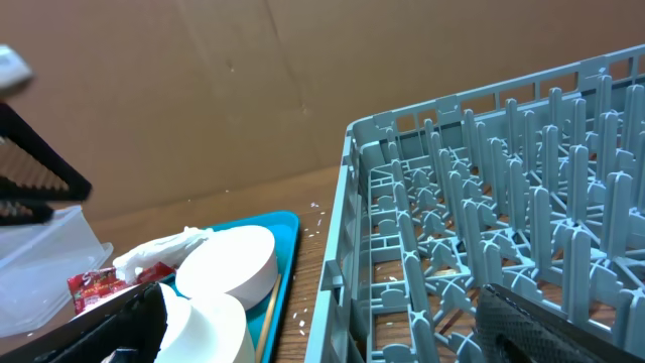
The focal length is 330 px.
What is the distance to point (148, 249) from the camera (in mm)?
446

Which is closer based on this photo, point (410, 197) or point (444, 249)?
point (444, 249)

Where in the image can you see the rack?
[484, 202]

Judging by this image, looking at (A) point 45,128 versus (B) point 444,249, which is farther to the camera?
(A) point 45,128

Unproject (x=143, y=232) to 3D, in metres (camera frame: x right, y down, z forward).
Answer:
(-0.354, 0.105, 0.655)

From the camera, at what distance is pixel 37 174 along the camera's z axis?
0.217 m

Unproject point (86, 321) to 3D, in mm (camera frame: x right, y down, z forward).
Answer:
(-49, 30, 68)

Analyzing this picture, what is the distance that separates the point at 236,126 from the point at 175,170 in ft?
0.604

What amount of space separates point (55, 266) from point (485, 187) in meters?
0.647

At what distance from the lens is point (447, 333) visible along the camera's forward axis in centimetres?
26.9

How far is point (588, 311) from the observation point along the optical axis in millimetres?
216

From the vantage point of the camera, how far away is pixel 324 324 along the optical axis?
7.39 inches

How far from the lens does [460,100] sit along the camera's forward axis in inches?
18.62

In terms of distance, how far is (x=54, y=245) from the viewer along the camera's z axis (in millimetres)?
502

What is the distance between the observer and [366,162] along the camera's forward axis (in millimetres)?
511

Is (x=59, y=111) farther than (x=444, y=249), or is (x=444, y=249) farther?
(x=59, y=111)

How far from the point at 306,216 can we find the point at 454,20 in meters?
0.375
